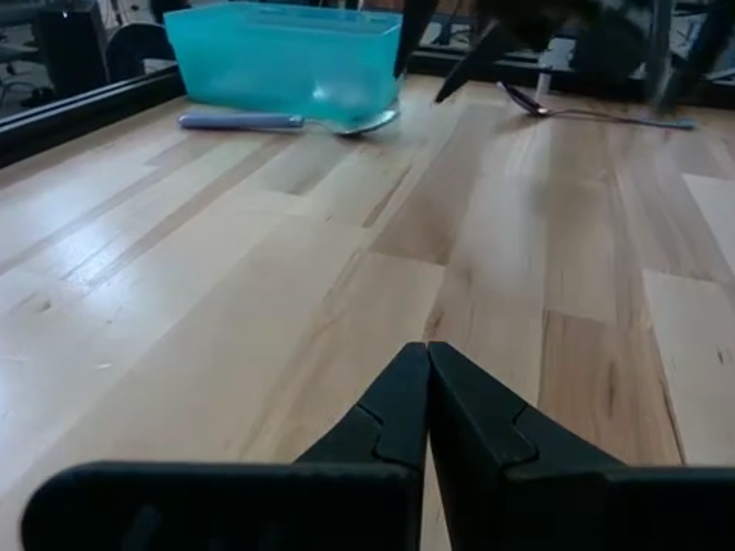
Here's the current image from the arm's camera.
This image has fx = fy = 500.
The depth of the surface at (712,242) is 26 centimeters.
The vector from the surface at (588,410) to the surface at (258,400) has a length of 11 centimeters.
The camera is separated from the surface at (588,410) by 16 centimeters.
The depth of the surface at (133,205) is 27 centimeters.
